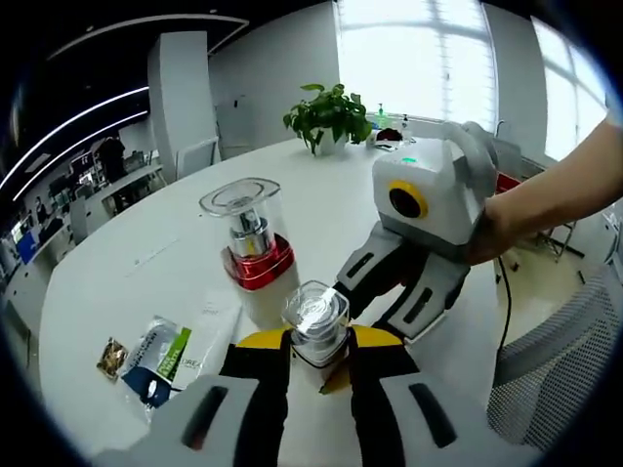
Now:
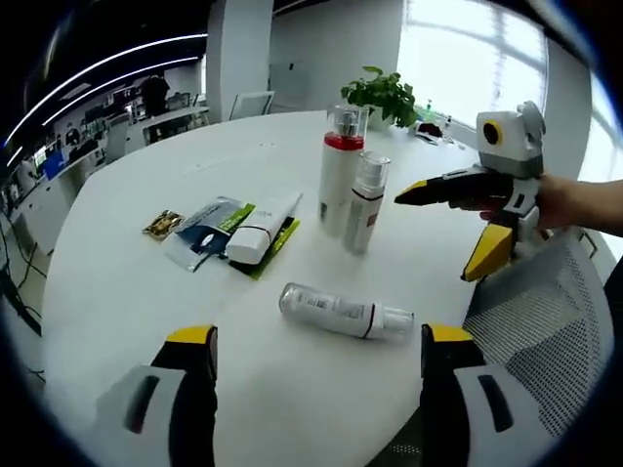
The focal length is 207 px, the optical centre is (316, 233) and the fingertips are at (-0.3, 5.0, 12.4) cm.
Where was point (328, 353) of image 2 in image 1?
out of view
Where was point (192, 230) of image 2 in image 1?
[135, 373]
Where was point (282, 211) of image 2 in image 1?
[221, 338]
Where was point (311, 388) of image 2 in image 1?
out of view
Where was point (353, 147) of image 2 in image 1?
[264, 281]
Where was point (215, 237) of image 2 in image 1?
[158, 385]
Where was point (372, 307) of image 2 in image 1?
out of view
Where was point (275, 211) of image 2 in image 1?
[213, 339]
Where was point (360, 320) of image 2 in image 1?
out of view
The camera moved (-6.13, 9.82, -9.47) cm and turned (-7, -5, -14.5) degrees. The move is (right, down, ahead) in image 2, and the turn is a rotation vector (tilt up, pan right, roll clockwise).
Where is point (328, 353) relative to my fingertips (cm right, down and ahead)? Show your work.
In image 1: out of view, so can't triangulate
Depth ≈ 16.4 cm
Right of the camera ≈ 1.1 cm
Down from the camera ≈ 10.7 cm
From the fingertips = (right, down, depth) − fingertips = (1.1, 10.7, 16.4) − (-0.3, 5.0, 12.4) = (1.4, 5.7, 4.0) cm
Between the fingers? no
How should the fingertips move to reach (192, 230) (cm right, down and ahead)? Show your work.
In image 1: (135, 373)
Lens distortion: too large to triangulate
Depth ≈ 26.1 cm
Right of the camera ≈ -17.9 cm
Down from the camera ≈ -0.6 cm
From the fingertips = (right, down, depth) − fingertips = (-17.9, -0.6, 26.1) − (-0.3, 5.0, 12.4) = (-17.6, -5.6, 13.7) cm
Between the fingers? no
